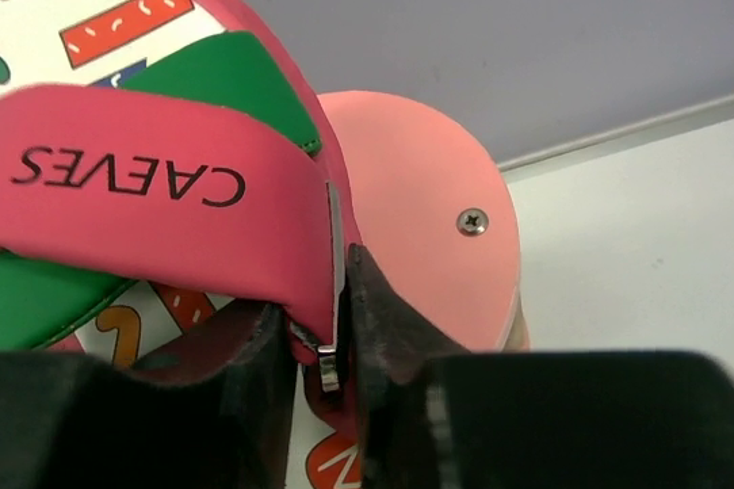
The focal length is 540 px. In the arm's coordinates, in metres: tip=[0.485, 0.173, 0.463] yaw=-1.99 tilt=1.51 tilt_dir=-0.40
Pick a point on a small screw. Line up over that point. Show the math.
Small screw: at (471, 221)
Going straight down, the gripper lands at: (325, 259)
Gap right in the picture ≈ 0.037 m
Gap up in the picture ≈ 0.046 m
Picture right, in the arm's axes = (cos(yaw), sin(yaw)) = (cos(-1.99), sin(-1.99)) = (-0.407, -0.913)
Picture up, in the arm's axes = (-sin(yaw), cos(yaw)) = (0.913, -0.407)
Move = gap right · picture right + gap up · picture up = 0.037 · (-0.407, -0.913) + 0.046 · (0.913, -0.407) = (0.027, -0.053) m
Goal = tip + move = (0.485, 0.173) + (0.027, -0.053) = (0.512, 0.120) m
Length of the move = √(0.027² + (-0.053)²) = 0.059 m
Lined up before the move (within 0.02 m)? 0.059 ≥ 0.02, so no
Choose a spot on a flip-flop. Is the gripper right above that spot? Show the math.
Flip-flop: at (68, 20)
Going straight down, the gripper lands at: (325, 259)
Gap right in the picture ≈ -0.054 m
Gap up in the picture ≈ 0.055 m
Picture right, in the arm's axes = (cos(yaw), sin(yaw)) = (cos(-1.99), sin(-1.99)) = (-0.407, -0.913)
Picture up, in the arm's axes = (-sin(yaw), cos(yaw)) = (0.913, -0.407)
Move = gap right · picture right + gap up · picture up = -0.054 · (-0.407, -0.913) + 0.055 · (0.913, -0.407) = (0.072, 0.027) m
Goal = tip + move = (0.485, 0.173) + (0.072, 0.027) = (0.557, 0.200) m
Length of the move = √(0.072² + 0.027²) = 0.077 m
Lined up (within 0.02 m)? 0.077 ≥ 0.02, so no
